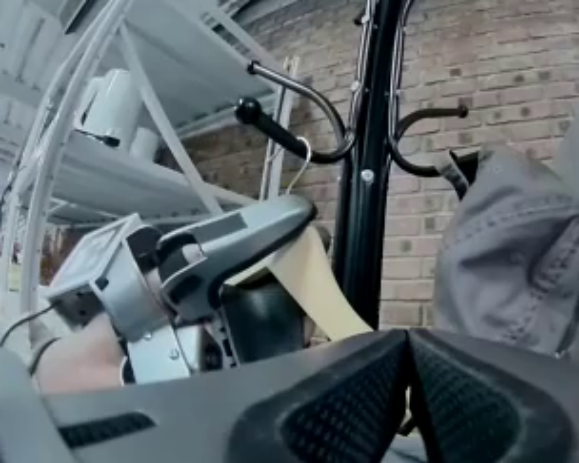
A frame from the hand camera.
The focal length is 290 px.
Pixel (528, 88) is at a depth of 53 cm.
Pixel (423, 300) is at a depth of 68 cm.
Pixel (528, 73) is at a depth of 53 cm.
